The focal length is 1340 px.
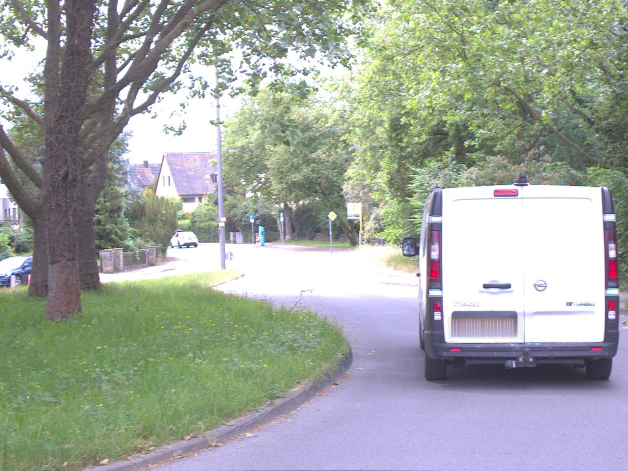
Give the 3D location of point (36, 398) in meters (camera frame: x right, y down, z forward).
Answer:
(-2.06, 1.20, 9.99)

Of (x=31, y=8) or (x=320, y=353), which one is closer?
(x=320, y=353)

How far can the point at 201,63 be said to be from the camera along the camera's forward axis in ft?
108

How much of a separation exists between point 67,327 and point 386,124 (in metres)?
39.3

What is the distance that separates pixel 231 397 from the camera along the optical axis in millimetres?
10533

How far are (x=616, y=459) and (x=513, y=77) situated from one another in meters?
27.0

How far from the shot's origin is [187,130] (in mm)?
33013

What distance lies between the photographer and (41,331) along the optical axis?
17.1m

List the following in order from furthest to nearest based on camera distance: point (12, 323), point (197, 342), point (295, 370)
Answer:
point (12, 323) → point (197, 342) → point (295, 370)

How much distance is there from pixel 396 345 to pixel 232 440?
807 cm

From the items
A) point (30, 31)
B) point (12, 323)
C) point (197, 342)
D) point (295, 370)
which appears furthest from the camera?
point (30, 31)

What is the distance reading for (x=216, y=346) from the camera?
14832mm

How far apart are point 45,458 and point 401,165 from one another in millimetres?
41522

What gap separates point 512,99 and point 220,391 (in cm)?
2865

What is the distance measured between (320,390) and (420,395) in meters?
0.96

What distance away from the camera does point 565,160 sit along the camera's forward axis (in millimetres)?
39944

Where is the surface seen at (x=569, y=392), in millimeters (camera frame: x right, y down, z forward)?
(2380, 1456, 12527)

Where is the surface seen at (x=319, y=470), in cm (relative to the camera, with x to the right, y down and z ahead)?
(4, 149, 859)

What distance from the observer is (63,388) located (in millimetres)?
10924

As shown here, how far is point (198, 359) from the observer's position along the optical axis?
12.5 meters

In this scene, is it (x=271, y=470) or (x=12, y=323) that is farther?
(x=12, y=323)

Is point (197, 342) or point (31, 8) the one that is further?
point (31, 8)

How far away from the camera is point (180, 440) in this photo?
30.4 ft
